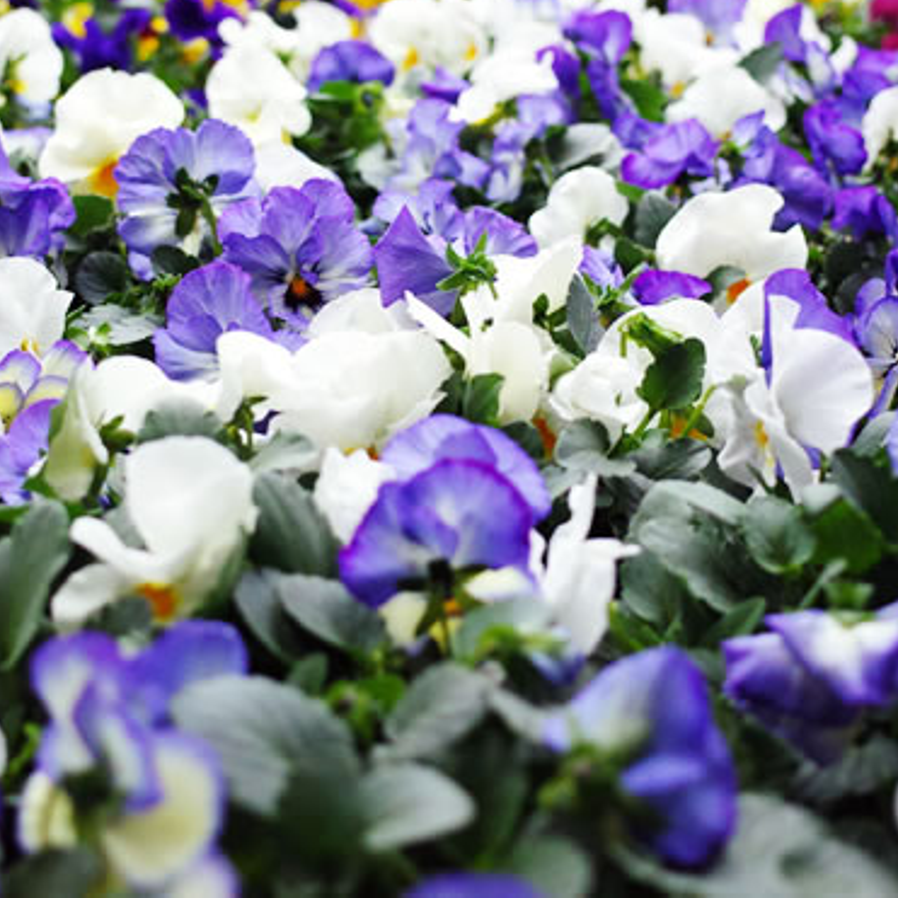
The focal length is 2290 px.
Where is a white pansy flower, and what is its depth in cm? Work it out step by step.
Pixel: (337, 383)
Opposite edges: (221, 378), (441, 386)
Size in pixels = √((441 - 221)² + (386 - 378)²) = 220 px
Physical size ≈ 5.1 cm
Distance = focal length · physical size / size in pixels = 2290 · 5.1 / 220 = 53.1 cm
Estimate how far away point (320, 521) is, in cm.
49.0
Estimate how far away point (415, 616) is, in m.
0.468
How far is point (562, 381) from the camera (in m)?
0.562
